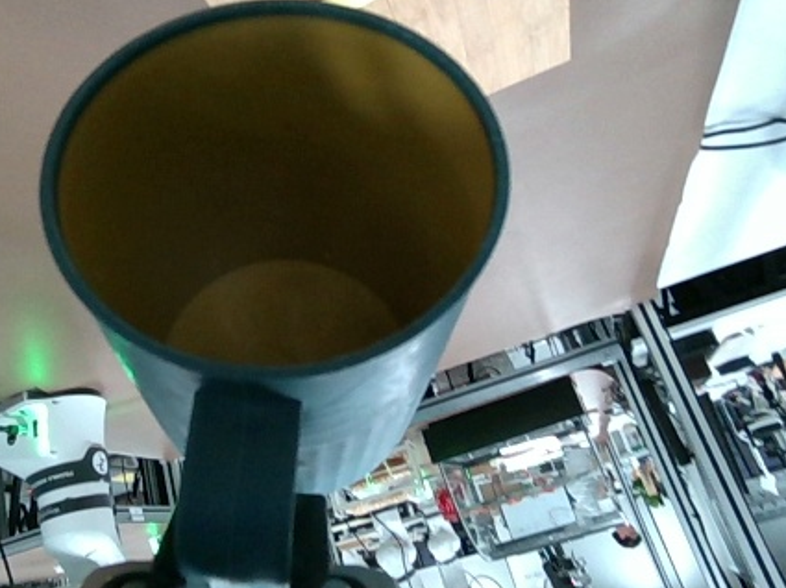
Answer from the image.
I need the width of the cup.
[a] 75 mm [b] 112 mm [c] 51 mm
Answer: [a]
